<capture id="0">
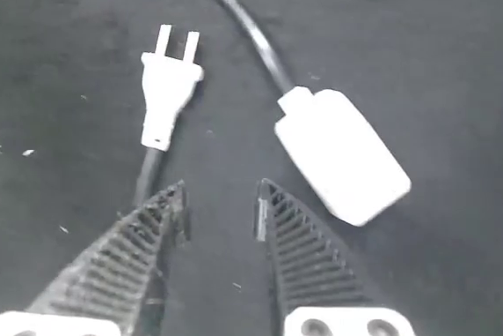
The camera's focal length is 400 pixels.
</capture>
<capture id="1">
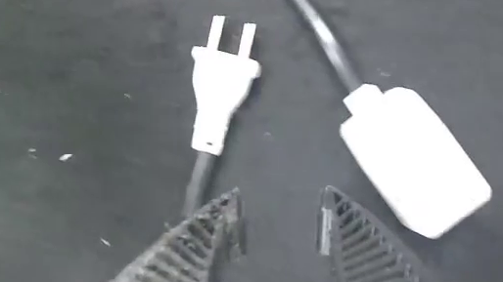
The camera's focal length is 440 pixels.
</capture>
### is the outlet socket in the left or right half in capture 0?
Right

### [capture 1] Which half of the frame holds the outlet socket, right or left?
Right

